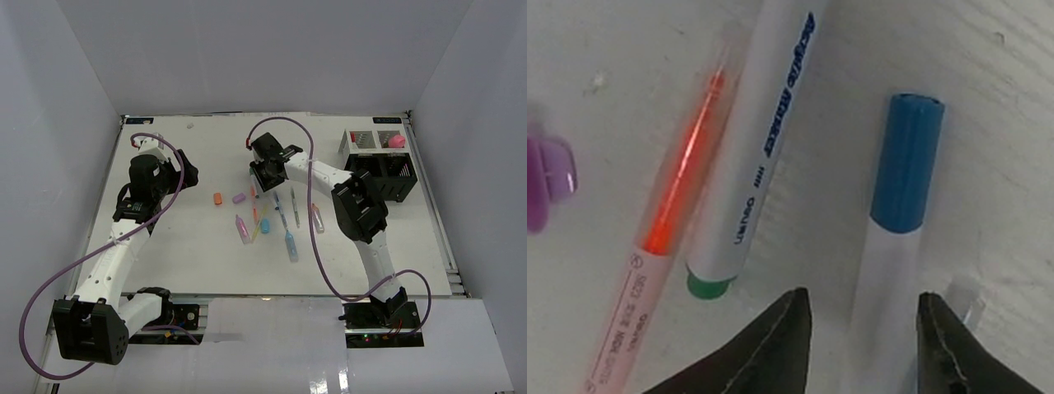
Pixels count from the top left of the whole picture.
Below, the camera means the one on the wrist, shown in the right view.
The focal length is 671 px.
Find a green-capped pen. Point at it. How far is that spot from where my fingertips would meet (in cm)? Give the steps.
Where the fingertips would meet: pixel (862, 305), depth: about 14.9 cm
Green-capped pen: pixel (790, 35), depth: about 14.2 cm
Ahead = object depth - fingertip depth = 14.2 - 14.9 = -0.7 cm
Right of the fingertips: about -1.5 cm
Down from the fingertips: about -5.8 cm
Distance = sqrt(ahead^2 + right^2 + down^2) = sqrt((-0.7)^2 + (-1.5)^2 + (-5.8)^2) = 6.0 cm
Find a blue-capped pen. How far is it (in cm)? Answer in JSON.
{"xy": [887, 260], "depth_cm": 16.8}
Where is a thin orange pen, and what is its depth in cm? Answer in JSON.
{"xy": [662, 239], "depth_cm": 16.1}
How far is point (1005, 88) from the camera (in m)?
0.152
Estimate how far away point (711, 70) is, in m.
0.151
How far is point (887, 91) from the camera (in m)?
0.153
